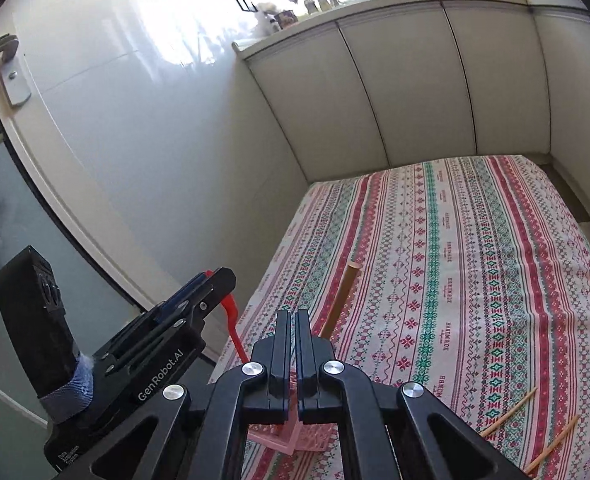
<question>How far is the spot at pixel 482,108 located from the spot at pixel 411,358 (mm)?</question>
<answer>~966 mm.</answer>
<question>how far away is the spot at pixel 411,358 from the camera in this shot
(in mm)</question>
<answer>~249 mm.</answer>
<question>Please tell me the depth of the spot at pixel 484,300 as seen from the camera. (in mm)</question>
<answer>~255 mm.</answer>
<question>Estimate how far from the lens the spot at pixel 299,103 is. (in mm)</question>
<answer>~940 mm.</answer>
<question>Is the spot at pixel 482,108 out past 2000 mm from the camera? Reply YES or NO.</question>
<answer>NO.</answer>
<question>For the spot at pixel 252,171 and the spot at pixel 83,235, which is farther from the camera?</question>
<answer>The spot at pixel 252,171.</answer>
